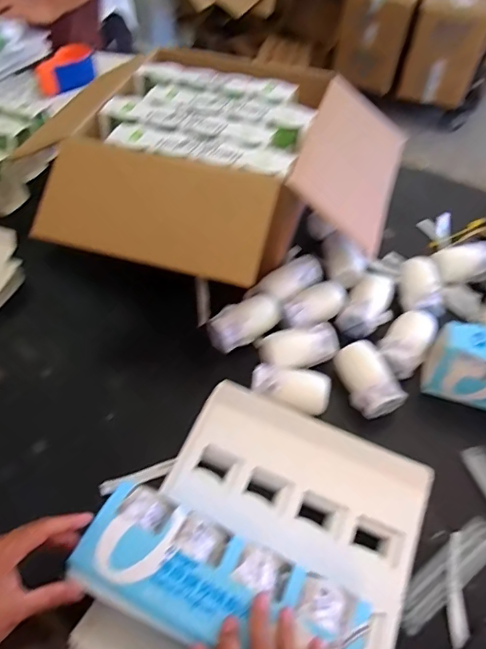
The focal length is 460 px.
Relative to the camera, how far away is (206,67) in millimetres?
760

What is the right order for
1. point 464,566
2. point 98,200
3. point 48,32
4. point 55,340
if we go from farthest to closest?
point 48,32 > point 55,340 > point 98,200 > point 464,566

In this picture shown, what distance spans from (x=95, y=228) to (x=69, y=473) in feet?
1.019

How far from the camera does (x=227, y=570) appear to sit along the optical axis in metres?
0.435

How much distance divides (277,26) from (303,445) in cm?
242.4

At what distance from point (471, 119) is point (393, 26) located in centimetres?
59.5

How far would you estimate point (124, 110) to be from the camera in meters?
0.694

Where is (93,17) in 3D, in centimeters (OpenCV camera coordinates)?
(-38.3, -78.6, 119.0)

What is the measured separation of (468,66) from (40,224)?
7.139ft

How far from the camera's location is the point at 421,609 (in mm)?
489

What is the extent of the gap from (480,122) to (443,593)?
2.352 metres

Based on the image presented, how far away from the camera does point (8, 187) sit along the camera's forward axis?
840mm

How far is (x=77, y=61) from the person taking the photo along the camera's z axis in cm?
106.5

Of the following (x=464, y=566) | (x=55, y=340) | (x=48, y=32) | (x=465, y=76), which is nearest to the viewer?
(x=464, y=566)

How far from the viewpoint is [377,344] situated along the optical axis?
2.181ft

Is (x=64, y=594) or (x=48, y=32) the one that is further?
(x=48, y=32)

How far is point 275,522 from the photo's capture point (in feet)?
1.700

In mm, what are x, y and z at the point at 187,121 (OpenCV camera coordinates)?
(-82, -299, 685)

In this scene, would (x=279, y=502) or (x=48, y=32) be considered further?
(x=48, y=32)

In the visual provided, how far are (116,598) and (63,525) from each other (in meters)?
0.081

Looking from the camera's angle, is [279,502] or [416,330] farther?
[416,330]

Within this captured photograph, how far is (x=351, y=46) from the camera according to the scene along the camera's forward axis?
2.169m

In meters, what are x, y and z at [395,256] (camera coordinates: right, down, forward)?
(0.257, -0.114, 0.783)
